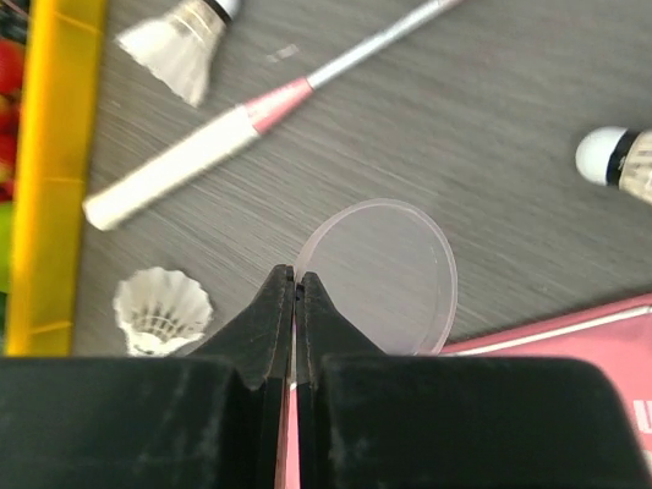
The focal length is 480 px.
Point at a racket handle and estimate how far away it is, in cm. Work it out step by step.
Location: (220, 138)
Edge pixels: (160, 155), (179, 185)
Apparent size = sqrt((179 - 160)^2 + (185 - 155)^2) = 36 px
Physical size ≈ 2.5 cm
Depth = focal length * physical size / apparent size = 480 * 2.5 / 36 = 33.3 cm
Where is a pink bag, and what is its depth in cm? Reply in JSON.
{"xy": [636, 338], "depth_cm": 22.1}
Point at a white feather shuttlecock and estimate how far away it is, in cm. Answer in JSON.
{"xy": [174, 44], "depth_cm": 31.0}
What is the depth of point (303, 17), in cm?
31.2
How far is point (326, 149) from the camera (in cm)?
30.7
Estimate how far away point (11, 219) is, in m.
0.37
